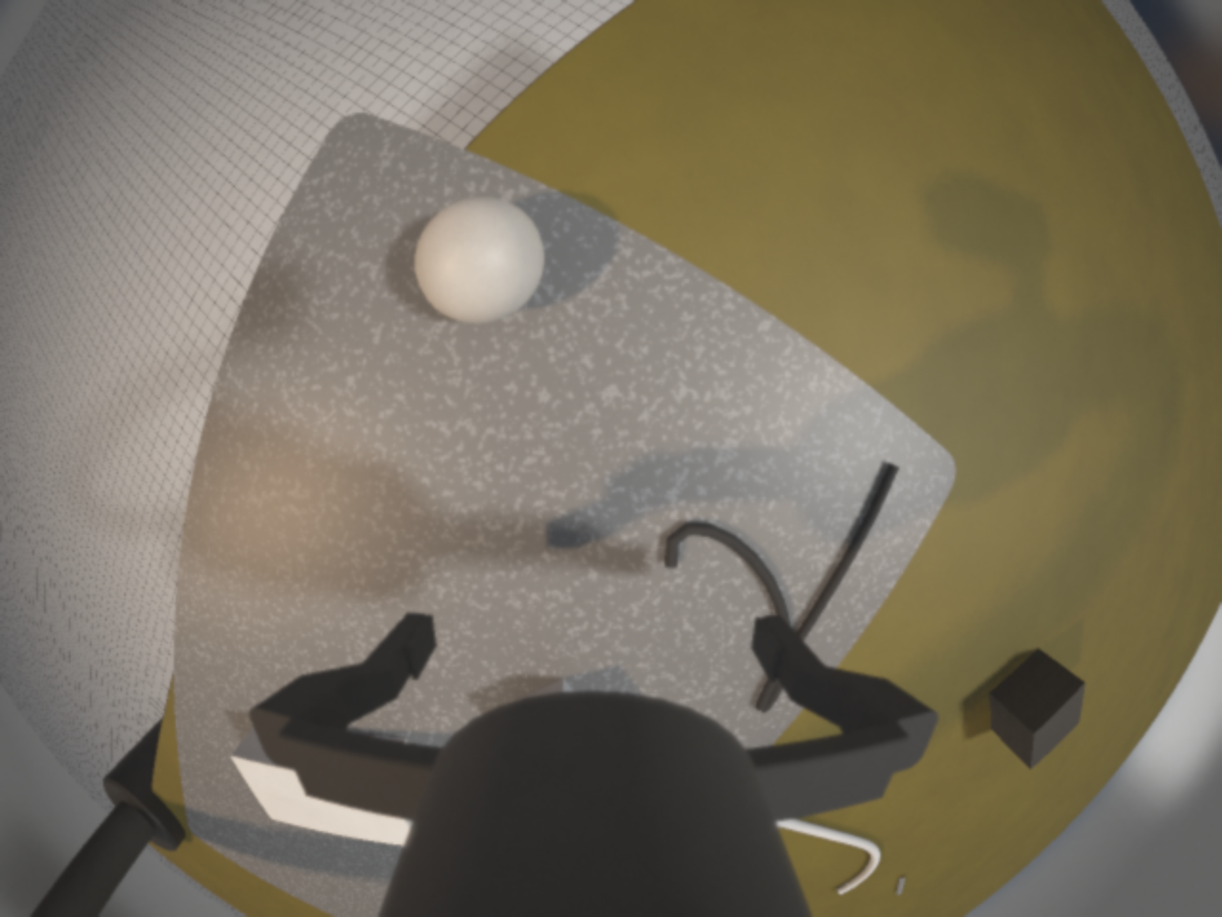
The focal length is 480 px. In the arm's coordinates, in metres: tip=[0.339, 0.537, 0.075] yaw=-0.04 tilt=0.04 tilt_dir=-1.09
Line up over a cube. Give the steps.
Cube: pixel (1035, 707)
Where the gripper would land: (591, 570)
Gap right in the image: about 0.245 m
Gap up in the image: about -0.093 m
Image right, in the arm's axes = (cos(yaw), sin(yaw)) = (cos(-0.04), sin(-0.04)) = (0.999, -0.040)
Image up, in the arm's axes = (-sin(yaw), cos(yaw)) = (0.040, 0.999)
Move = gap right * image right + gap up * image up = 0.245 * (0.999, -0.040) + (-0.093) * (0.040, 0.999) = (0.241, -0.103) m
Goal = tip + move = (0.339, 0.537) + (0.241, -0.103) = (0.580, 0.434) m
Length of the move = sqrt(0.241^2 + (-0.103)^2) = 0.262 m
Lined up already (within 0.02 m)? 0.262 >= 0.02, so no
